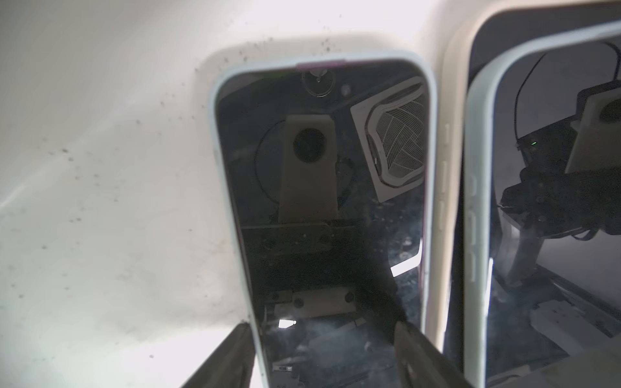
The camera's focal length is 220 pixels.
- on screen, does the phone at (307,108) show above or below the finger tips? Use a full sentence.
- The phone at (307,108) appears above the finger tips in the image.
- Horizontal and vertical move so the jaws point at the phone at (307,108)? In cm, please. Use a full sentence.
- In its own frame, the gripper should go toward the phone at (307,108) by 0.3 centimeters to the left and 8.2 centimeters up.
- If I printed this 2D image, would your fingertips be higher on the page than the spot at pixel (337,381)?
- Yes.
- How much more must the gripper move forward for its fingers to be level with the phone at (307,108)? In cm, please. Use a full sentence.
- Along the tool axis, the phone at (307,108) sits beyond the tool tip by 1.7 centimeters.
